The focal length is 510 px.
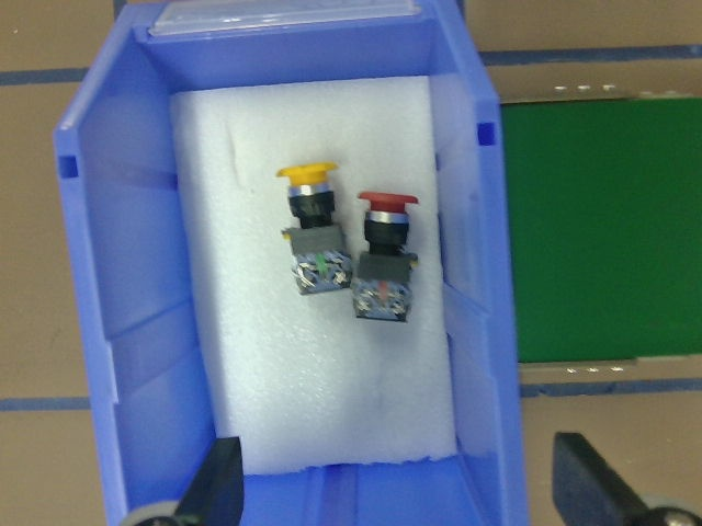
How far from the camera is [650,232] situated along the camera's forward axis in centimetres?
30.2

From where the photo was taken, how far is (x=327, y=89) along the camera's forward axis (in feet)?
1.109

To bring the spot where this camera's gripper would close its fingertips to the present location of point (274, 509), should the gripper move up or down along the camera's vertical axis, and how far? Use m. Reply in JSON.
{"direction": "down", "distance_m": 0.095}

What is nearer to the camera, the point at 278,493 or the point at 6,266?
the point at 278,493

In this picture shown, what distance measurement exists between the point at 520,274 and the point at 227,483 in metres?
0.225

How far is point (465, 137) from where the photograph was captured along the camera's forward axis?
0.249 metres

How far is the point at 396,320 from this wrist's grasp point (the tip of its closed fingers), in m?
0.161

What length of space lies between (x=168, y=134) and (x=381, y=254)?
0.532ft

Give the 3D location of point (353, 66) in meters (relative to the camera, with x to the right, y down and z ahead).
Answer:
(0.000, -0.128, 0.327)

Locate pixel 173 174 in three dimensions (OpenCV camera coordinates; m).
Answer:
(-0.120, -0.061, 0.340)

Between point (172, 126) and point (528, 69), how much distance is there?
25.1 cm

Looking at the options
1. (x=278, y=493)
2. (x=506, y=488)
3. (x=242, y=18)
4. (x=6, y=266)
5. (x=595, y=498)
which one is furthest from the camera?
(x=6, y=266)

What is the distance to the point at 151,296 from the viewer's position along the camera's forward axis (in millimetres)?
301

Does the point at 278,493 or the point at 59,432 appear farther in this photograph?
the point at 59,432

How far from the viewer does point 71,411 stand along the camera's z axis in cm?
38.7

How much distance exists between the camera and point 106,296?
0.847 ft

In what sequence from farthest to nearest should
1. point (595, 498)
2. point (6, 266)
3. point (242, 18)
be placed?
point (6, 266), point (242, 18), point (595, 498)

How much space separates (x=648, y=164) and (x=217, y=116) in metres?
0.271

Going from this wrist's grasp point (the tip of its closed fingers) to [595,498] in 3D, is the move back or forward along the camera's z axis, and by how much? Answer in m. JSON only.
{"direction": "back", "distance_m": 0.042}

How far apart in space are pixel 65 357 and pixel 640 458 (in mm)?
443

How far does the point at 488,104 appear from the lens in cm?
22.9

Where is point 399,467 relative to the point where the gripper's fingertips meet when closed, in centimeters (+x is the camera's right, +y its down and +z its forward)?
(1.9, 8.2, 19.1)

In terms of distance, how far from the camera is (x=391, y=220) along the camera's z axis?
31.3 centimetres

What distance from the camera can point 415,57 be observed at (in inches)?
12.71

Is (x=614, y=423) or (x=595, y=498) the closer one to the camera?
(x=595, y=498)

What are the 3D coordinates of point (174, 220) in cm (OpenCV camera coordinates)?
(-11.8, -2.9, 33.6)
